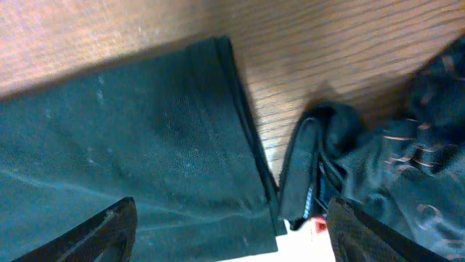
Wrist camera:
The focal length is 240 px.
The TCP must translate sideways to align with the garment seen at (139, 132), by 6.1 cm to the left.
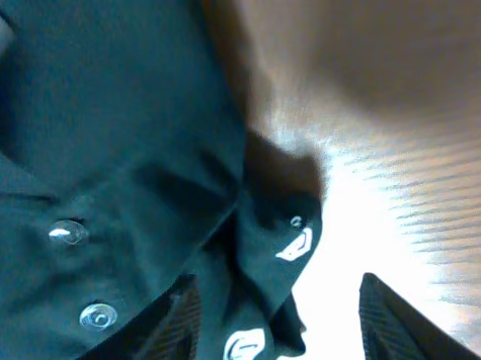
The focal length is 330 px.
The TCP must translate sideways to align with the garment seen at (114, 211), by 6.6 cm to the left.
